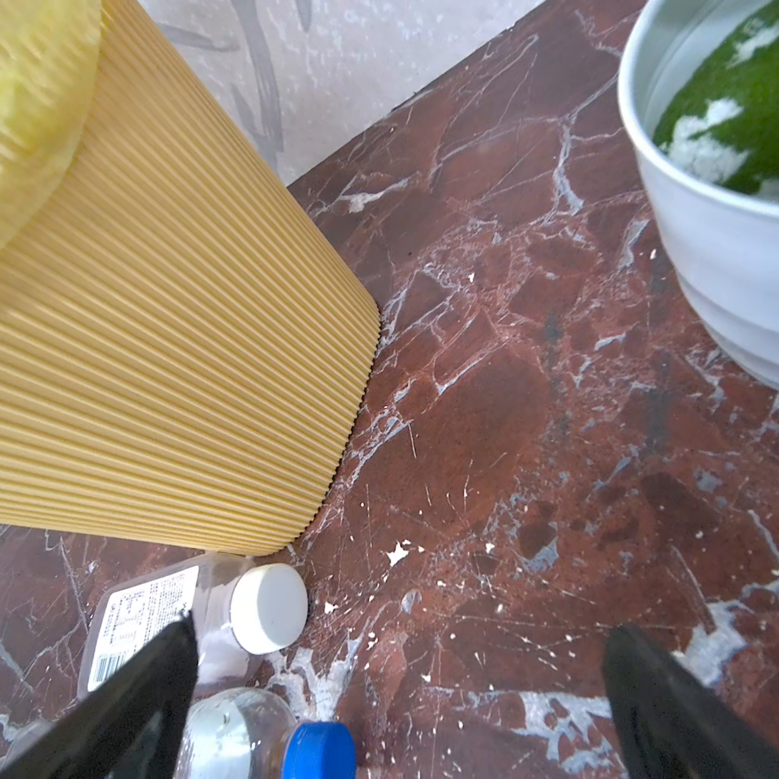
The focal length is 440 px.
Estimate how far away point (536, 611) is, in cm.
18.6
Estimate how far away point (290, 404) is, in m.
0.240
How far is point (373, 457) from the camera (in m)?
0.269
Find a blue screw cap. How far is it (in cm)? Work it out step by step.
Pixel: (321, 750)
Edge pixels: (285, 750), (356, 750)
Apparent size = 356 - 285 = 71 px
Actual size ≈ 3.1 cm
Depth = focal length · actual size / apparent size = 440 · 3.1 / 71 = 19.2 cm
